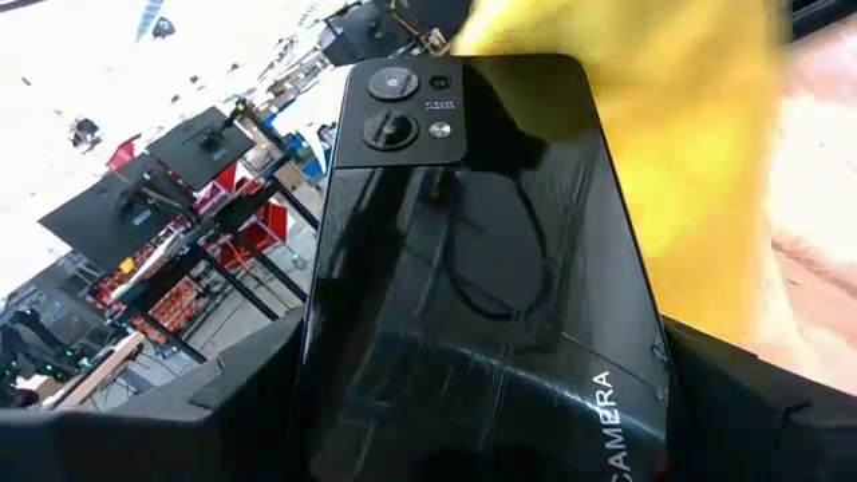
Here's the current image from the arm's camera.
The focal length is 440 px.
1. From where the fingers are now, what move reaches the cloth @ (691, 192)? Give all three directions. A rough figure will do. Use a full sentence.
The gripper-frame move from the fingertips to the cloth is 79 mm to the right, 22 mm up and 50 mm forward.
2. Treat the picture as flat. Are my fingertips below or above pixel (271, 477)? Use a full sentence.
In the picture, the fingertips are above pixel (271, 477).
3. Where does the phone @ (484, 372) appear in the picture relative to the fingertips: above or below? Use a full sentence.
The phone @ (484, 372) appears below the fingertips in the picture.
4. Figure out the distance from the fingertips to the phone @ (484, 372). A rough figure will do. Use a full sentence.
From the end effector fingertips to the phone it is 24 mm.
